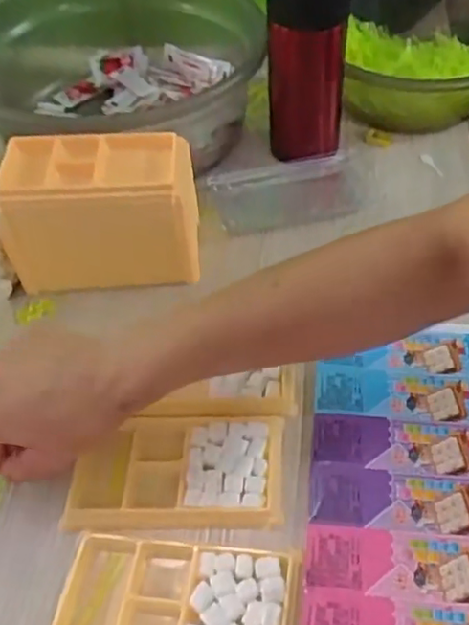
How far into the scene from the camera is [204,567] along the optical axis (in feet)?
1.157

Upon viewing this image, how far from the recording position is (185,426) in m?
0.416

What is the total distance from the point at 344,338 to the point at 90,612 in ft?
0.696

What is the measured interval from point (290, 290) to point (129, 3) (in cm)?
50.4

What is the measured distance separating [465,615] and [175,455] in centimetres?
20.2

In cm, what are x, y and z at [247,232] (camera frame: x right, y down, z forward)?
(1.3, -7.1, 54.6)

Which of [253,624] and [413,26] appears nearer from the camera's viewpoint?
[253,624]

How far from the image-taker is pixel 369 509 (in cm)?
37.2

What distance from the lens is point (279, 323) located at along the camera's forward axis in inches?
13.63

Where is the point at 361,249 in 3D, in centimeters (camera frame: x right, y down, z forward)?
(7.4, -3.6, 35.0)

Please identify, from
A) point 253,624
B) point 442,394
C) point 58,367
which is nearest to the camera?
point 253,624

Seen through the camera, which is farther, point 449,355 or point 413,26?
point 413,26

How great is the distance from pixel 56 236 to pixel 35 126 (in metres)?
0.106

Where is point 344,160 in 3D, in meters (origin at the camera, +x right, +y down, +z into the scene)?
(0.109, -0.150, 0.603)

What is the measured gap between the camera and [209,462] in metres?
0.397

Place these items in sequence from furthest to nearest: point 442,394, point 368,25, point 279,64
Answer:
1. point 368,25
2. point 279,64
3. point 442,394

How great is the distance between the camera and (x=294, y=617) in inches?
12.94

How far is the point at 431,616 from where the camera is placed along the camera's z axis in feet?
1.074

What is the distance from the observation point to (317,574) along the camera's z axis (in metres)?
0.348

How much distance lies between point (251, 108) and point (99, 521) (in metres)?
0.498

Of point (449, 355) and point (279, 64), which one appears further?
point (279, 64)

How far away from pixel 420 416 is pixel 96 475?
0.220 meters

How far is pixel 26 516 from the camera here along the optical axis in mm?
388
